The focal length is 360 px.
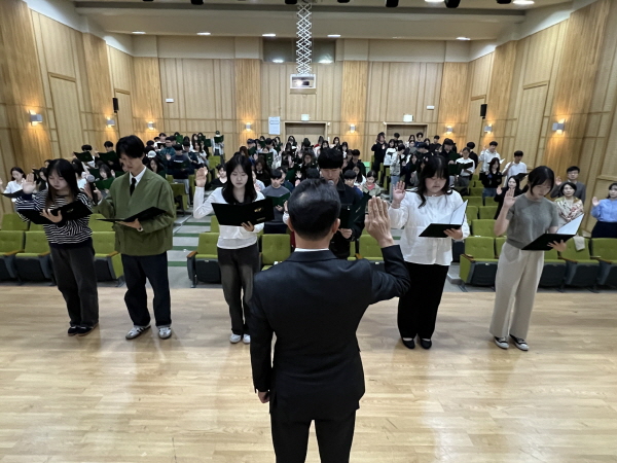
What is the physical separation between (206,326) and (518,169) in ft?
25.0

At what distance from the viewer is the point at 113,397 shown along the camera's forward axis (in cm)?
260

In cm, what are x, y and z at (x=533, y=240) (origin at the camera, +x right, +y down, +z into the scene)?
(182, 7, 292)

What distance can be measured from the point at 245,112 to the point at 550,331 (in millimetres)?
14607

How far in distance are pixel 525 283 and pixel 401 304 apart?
1.08 metres

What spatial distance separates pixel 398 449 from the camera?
2.21m

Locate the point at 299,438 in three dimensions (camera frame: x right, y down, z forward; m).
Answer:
(-0.03, 0.80, 1.39)

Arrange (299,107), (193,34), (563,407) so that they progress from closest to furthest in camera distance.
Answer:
(563,407), (193,34), (299,107)

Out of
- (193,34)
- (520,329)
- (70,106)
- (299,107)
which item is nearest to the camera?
(520,329)

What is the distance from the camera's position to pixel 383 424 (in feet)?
7.86

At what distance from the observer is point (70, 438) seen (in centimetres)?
225

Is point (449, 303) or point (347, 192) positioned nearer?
point (347, 192)

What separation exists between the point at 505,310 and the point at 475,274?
5.13ft

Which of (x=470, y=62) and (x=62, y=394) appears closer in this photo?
(x=62, y=394)

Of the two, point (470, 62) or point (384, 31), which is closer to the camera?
point (384, 31)

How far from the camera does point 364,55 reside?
49.8ft

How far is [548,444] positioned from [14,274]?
5766 millimetres

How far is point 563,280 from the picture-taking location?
4.78 m

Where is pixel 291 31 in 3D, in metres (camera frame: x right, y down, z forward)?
(-0.61, -7.20, 12.99)

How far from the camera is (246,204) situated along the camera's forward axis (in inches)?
102

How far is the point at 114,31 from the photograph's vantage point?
41.3ft

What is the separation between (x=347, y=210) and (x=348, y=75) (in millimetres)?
14507

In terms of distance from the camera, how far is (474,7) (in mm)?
10664
